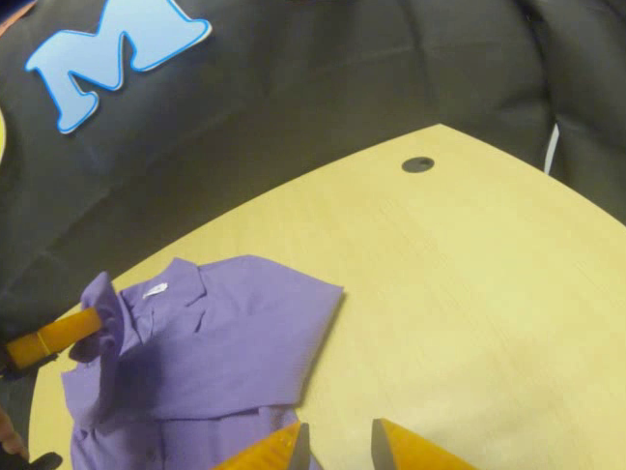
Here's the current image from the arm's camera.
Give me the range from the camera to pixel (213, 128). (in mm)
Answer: 526
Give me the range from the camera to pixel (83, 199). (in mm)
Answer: 522
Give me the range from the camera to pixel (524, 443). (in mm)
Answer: 133
